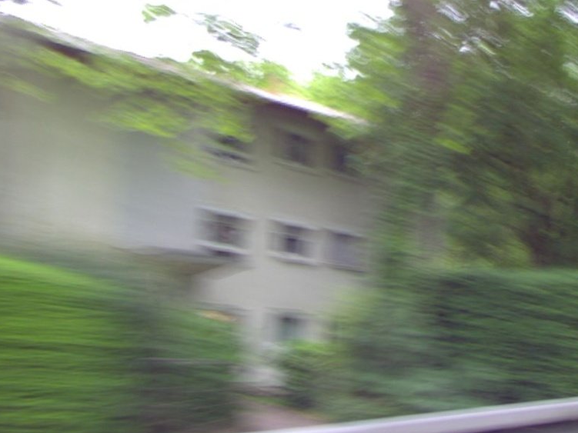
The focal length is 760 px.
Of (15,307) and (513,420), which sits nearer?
(15,307)

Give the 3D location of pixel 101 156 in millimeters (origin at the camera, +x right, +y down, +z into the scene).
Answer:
(-4332, -1315, 18468)

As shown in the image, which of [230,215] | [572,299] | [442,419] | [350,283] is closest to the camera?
[442,419]

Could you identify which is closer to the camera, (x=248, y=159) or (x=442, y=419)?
(x=442, y=419)

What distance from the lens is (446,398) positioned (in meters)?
7.56

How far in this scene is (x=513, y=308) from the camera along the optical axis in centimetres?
834

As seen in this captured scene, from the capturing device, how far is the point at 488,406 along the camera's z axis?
7592 mm

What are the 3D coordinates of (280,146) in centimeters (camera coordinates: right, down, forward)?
(-20, -193, 2271)

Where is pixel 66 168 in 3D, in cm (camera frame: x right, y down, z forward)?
(-498, -101, 1792)

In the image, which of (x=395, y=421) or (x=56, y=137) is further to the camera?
(x=56, y=137)

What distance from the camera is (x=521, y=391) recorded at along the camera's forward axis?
327 inches

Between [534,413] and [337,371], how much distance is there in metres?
2.55

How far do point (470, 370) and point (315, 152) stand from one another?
1615 cm

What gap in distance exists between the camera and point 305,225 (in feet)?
75.9

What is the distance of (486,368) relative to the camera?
7.83 metres

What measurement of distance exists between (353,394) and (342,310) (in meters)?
1.64

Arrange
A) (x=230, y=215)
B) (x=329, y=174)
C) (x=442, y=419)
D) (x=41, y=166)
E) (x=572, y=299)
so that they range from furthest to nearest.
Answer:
(x=329, y=174) > (x=230, y=215) > (x=41, y=166) > (x=572, y=299) > (x=442, y=419)

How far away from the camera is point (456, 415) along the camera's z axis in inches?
291

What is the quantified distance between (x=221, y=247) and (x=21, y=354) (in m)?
16.7

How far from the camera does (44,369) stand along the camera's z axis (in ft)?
15.8

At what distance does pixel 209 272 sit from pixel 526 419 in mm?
12518

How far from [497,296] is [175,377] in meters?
3.57

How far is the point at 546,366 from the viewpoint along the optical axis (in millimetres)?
8589
